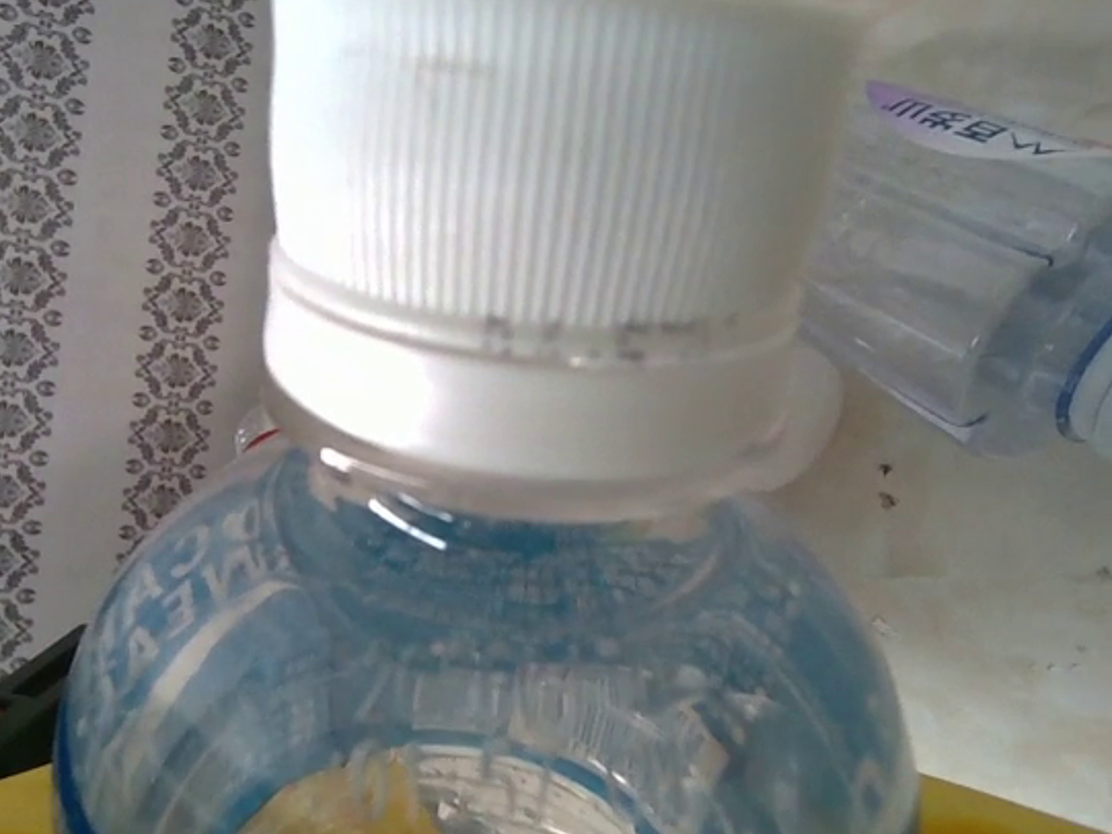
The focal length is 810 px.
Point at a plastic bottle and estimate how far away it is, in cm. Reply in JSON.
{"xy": [960, 270], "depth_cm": 14.2}
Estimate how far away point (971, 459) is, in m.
0.18
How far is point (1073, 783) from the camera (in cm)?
16.2
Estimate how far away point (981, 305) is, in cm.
13.7
